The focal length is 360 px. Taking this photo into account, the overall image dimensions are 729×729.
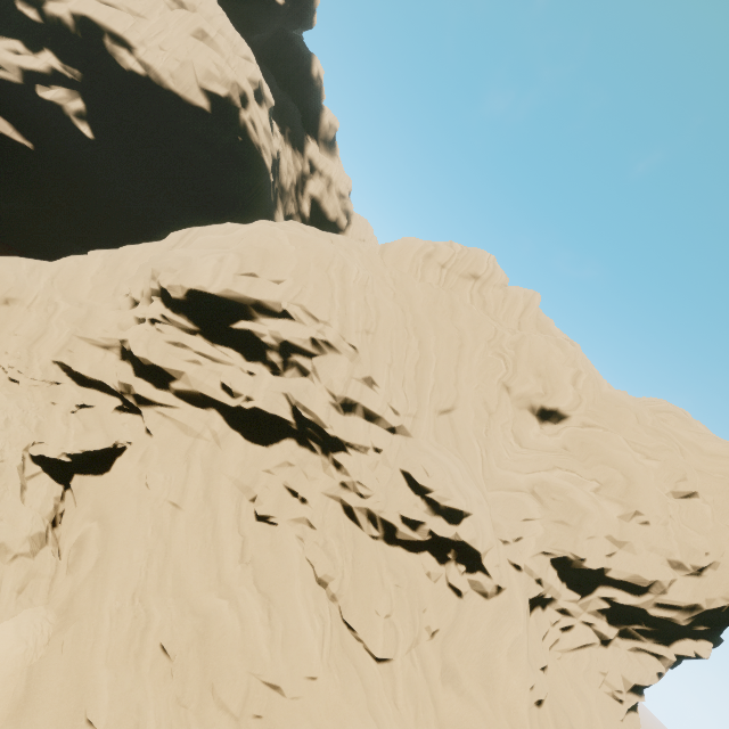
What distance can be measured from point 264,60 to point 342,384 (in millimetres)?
78358

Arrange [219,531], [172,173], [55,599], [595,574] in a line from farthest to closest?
[172,173]
[595,574]
[219,531]
[55,599]

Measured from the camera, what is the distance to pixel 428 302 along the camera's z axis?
27109 millimetres

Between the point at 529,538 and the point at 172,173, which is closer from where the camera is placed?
the point at 529,538

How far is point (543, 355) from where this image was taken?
26516 millimetres

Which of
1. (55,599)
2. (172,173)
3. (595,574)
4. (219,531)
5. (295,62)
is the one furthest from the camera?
(295,62)

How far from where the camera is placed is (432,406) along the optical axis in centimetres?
2244

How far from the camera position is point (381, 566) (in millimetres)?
17797

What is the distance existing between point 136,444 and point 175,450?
1957mm

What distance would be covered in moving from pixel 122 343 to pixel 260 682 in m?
17.6

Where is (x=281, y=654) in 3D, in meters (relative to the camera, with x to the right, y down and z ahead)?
(-3.14, 11.03, 13.88)

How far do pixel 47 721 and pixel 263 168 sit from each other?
205 ft

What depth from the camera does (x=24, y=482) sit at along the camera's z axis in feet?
50.6

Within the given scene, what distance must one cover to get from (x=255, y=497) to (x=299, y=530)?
2.79 meters

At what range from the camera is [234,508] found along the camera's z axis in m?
18.2

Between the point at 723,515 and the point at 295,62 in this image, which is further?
the point at 295,62

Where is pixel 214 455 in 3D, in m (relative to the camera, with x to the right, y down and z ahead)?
(-7.82, 4.73, 19.03)

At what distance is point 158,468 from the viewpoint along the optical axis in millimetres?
17609

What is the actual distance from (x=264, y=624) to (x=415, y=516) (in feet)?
26.5

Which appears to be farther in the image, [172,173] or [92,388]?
[172,173]

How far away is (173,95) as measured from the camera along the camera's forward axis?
43.7 meters

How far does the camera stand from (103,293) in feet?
83.3

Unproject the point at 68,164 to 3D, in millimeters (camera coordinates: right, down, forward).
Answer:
(-34566, -23377, 42625)
